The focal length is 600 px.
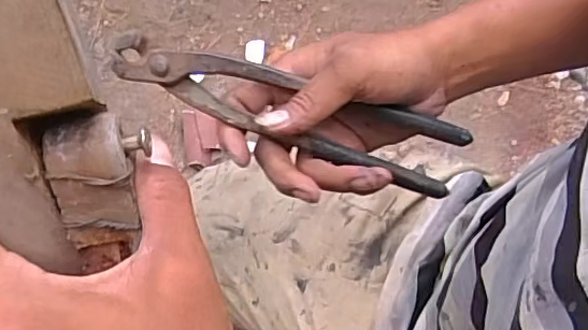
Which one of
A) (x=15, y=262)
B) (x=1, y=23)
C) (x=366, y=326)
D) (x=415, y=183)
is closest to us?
(x=1, y=23)

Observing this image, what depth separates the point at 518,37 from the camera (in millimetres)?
400

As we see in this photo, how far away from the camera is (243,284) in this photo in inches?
24.42

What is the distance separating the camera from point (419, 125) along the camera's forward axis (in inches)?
14.95

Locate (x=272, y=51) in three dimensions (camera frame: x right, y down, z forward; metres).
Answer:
(-0.040, -0.203, 1.090)

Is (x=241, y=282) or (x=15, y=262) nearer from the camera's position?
(x=15, y=262)

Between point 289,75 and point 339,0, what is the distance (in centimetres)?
83.3

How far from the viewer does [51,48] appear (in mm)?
184

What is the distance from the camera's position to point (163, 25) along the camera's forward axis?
3.685 feet

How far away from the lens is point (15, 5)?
173 mm

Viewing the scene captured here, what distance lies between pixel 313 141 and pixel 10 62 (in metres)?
0.21

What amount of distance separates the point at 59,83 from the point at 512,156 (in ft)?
2.93

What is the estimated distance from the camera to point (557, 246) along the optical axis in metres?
0.33

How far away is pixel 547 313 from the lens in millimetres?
324

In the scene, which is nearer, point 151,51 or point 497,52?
point 151,51

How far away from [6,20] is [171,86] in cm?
18.2

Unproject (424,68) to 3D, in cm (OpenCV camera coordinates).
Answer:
(7.5, -5.6, 35.9)

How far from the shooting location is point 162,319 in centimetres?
20.2

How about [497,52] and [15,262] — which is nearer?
[15,262]

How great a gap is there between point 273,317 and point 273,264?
53 millimetres

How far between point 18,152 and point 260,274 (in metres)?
0.43

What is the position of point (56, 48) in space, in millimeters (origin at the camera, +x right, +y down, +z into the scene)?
(-74, -36, 185)

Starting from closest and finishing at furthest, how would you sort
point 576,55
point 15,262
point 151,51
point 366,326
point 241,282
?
1. point 15,262
2. point 151,51
3. point 576,55
4. point 366,326
5. point 241,282
